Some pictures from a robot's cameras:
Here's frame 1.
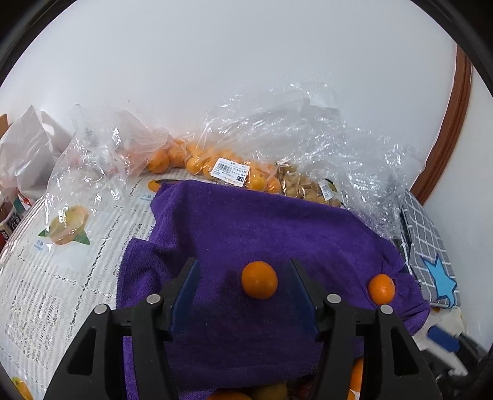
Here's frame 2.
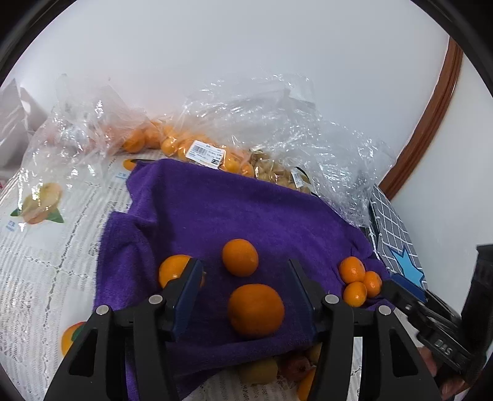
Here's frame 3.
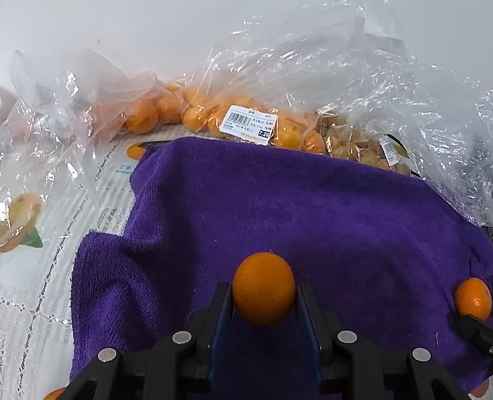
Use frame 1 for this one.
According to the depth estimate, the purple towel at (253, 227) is 24.1 cm from the camera.
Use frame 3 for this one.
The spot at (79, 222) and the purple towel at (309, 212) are 18.8 cm apart.
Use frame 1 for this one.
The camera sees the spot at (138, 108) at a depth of 30.5 cm.
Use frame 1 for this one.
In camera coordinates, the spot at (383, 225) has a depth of 26.3 cm.
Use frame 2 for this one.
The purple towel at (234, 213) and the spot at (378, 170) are 59.2 cm apart.
